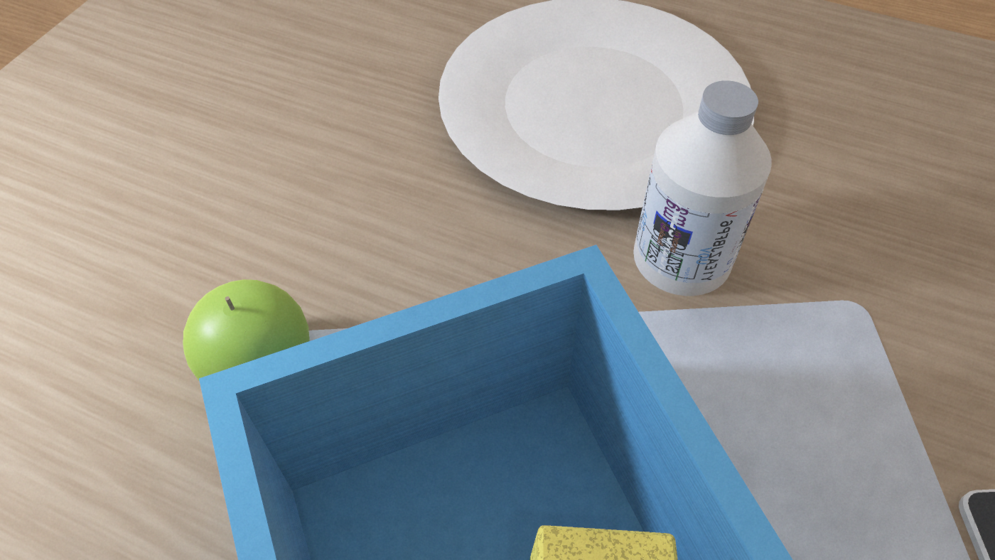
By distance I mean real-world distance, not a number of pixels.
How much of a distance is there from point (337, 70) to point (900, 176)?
17.86 inches

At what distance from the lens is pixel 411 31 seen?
0.695 m

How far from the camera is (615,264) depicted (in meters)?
0.543

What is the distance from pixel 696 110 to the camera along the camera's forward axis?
62.3 centimetres

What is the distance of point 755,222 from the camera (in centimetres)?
56.5

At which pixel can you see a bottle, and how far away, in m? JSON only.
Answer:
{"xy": [702, 192], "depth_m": 0.449}

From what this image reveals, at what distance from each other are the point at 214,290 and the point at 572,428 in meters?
0.224

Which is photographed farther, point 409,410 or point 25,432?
point 25,432

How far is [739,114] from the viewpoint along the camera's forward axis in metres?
0.425

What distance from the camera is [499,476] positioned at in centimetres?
45.0

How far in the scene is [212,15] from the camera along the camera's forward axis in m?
0.710

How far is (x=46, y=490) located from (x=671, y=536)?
0.353m

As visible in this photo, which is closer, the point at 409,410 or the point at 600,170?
the point at 409,410

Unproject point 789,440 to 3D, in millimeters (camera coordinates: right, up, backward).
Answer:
(173, -95, -465)

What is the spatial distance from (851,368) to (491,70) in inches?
14.04

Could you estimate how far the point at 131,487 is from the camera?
0.451m

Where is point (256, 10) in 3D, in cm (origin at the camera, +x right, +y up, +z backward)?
(-21.8, 24.4, -71.4)

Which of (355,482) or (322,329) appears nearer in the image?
(355,482)
